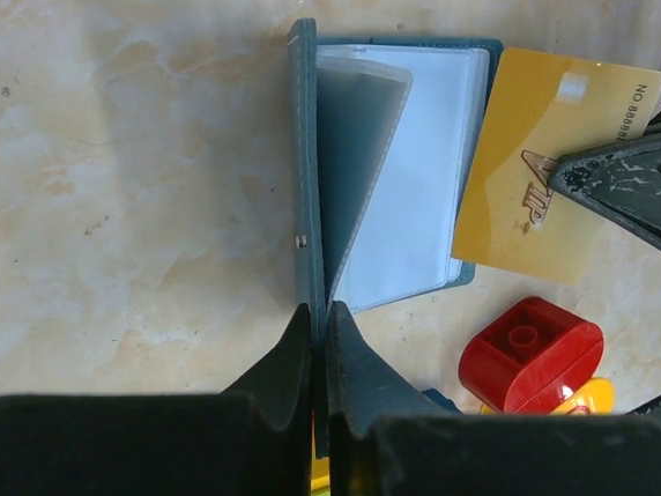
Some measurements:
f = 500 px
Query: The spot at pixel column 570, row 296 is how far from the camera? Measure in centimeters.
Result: The spot at pixel column 570, row 296 lies at roughly 27.0 centimeters from the camera.
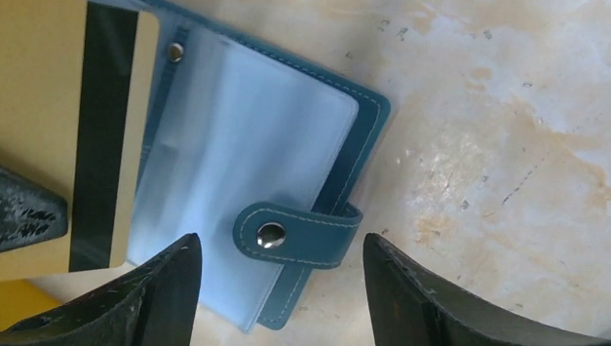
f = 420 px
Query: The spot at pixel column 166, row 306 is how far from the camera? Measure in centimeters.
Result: The spot at pixel column 166, row 306 lies at roughly 10.0 centimeters from the camera.
